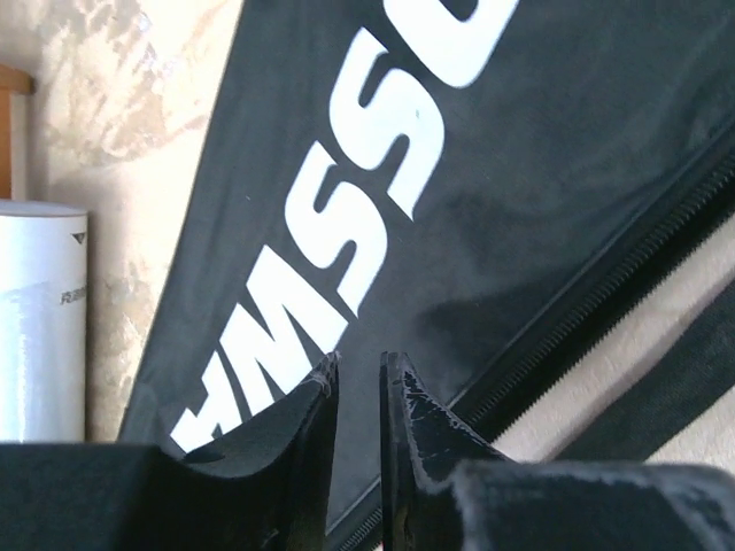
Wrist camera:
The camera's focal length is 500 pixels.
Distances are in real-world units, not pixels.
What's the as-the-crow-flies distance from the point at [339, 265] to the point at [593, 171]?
Approximately 9.3 centimeters
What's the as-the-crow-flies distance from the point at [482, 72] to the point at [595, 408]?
Approximately 10.7 centimeters
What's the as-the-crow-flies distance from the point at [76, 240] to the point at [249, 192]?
Approximately 10.4 centimeters
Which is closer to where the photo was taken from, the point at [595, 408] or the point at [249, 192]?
The point at [595, 408]
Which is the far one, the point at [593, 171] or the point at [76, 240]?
The point at [76, 240]
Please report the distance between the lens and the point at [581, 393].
Approximately 14.5 centimeters
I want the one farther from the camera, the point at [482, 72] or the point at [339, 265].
The point at [339, 265]
